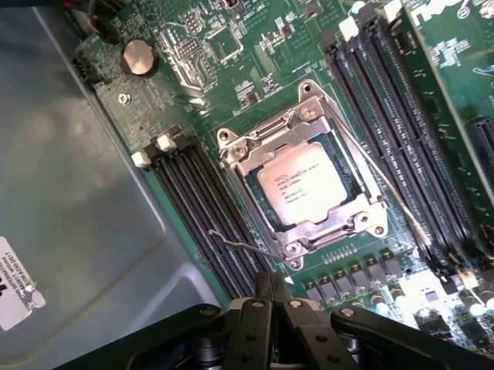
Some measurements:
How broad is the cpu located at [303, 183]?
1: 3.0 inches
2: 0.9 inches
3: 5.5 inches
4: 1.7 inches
4: 1.7 inches

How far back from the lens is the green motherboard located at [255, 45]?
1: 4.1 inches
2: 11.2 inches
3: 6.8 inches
3: 6.8 inches

